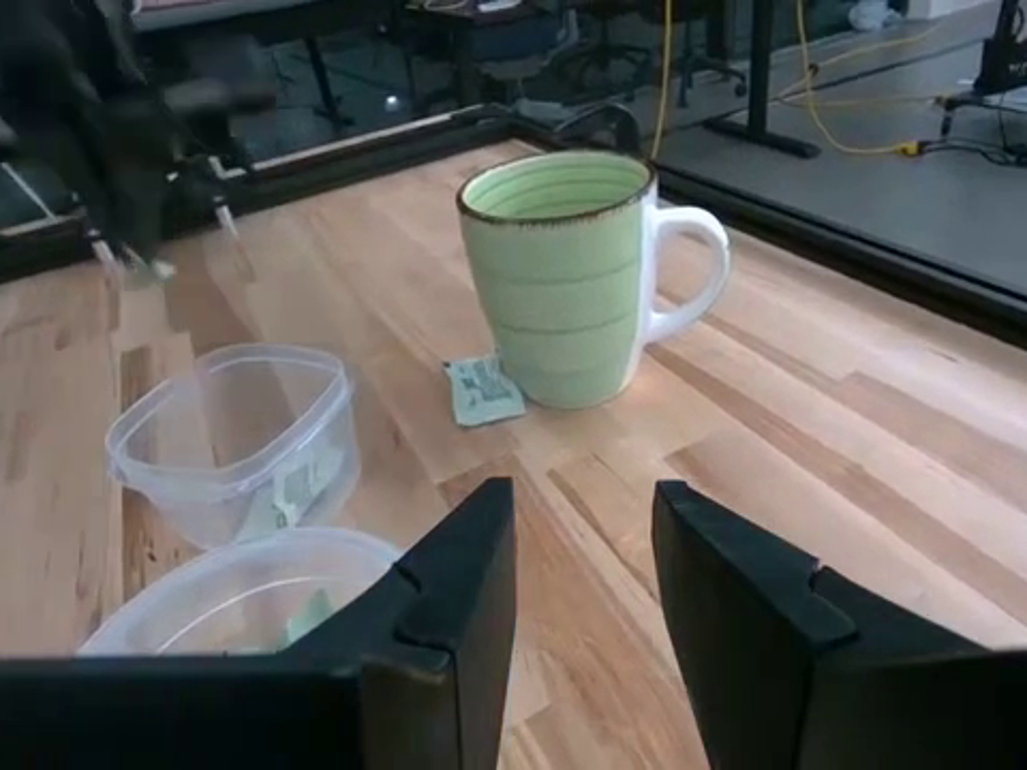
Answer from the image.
Wider than 20 centimeters? I mean the green mug at column 572, row 276. (yes/no) Answer: no
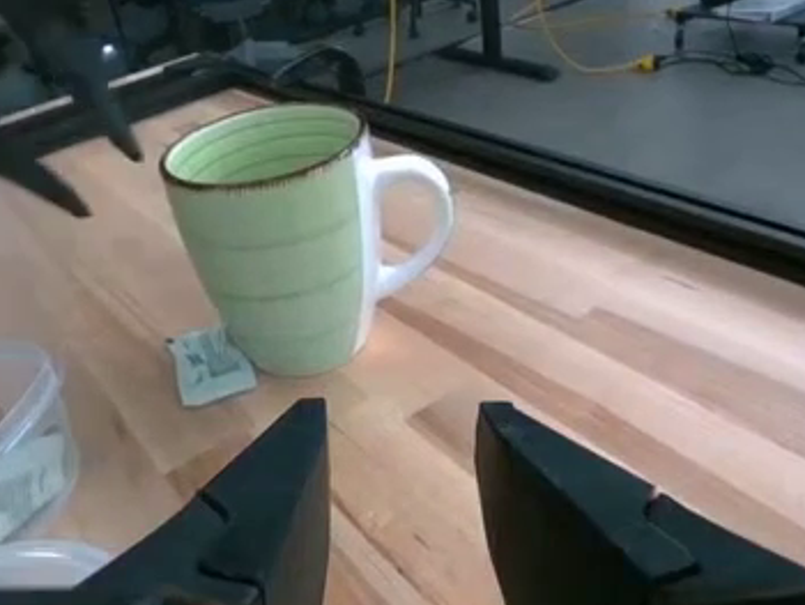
Wider than 20 centimeters? I mean the ribbed green cup at column 274, row 231. (yes/no) Answer: no
